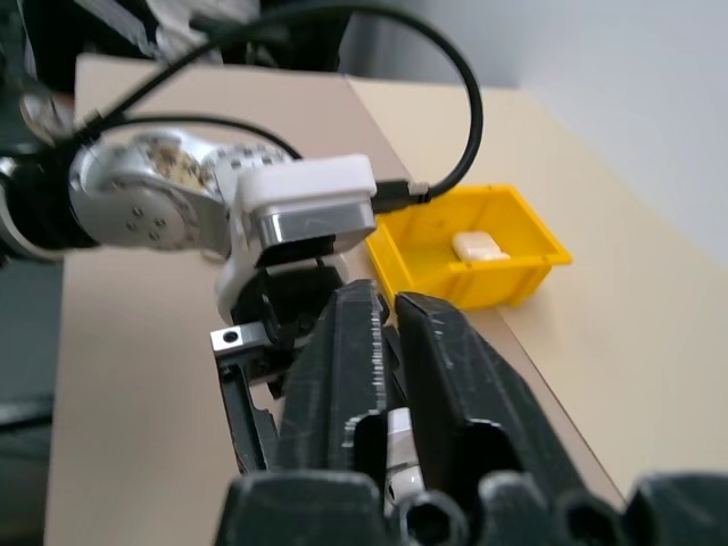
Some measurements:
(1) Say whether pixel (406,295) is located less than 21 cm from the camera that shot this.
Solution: Yes
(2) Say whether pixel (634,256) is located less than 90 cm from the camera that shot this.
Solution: Yes
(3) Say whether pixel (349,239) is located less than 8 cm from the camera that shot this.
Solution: No
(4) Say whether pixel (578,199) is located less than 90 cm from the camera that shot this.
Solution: Yes
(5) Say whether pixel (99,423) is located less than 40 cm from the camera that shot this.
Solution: Yes
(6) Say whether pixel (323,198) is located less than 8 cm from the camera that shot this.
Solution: No
